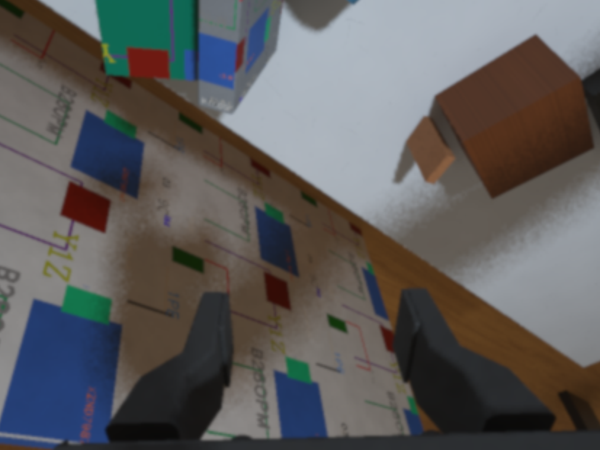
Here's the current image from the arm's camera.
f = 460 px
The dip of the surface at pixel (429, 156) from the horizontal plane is 90°.
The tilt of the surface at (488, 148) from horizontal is 0°.
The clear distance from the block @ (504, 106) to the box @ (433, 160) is 9 mm.
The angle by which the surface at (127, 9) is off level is 0°.
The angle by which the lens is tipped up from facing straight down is 49°.
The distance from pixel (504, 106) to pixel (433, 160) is 59 mm.
